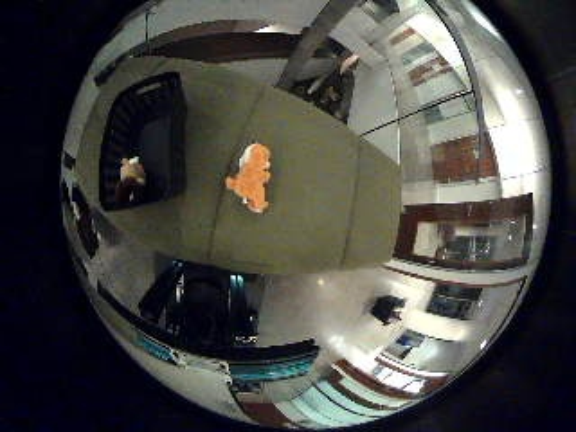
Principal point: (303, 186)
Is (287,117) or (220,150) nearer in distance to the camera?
(220,150)

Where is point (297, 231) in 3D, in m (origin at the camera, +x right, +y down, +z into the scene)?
(-0.027, 0.186, 0.500)

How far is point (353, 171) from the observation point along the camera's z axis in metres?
0.674

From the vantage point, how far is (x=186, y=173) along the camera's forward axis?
13.11 inches

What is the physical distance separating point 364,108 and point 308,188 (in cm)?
391.3

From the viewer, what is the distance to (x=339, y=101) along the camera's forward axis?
4.652 meters

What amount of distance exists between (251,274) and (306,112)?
77.0cm

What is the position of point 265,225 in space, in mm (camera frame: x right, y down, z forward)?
(-137, 149, 446)

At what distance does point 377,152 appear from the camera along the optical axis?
0.806 meters

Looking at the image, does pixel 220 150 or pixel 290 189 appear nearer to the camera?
pixel 220 150

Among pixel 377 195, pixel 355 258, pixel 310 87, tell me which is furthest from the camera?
pixel 310 87

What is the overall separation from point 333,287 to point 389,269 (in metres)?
0.970

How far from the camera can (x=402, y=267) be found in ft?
4.338

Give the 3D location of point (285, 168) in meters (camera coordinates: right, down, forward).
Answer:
(-0.074, -0.056, 0.501)

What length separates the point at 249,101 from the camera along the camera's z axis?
452 mm

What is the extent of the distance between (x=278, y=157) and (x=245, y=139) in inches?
5.31

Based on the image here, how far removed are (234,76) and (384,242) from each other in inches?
48.43

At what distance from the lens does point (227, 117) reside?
0.411 meters

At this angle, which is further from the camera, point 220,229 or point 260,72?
point 260,72

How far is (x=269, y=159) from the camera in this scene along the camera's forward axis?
0.474 meters

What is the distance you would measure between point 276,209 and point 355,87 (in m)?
5.464

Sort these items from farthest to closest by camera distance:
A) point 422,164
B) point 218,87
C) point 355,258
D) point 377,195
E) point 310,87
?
point 310,87, point 422,164, point 377,195, point 355,258, point 218,87

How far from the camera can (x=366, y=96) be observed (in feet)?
11.168
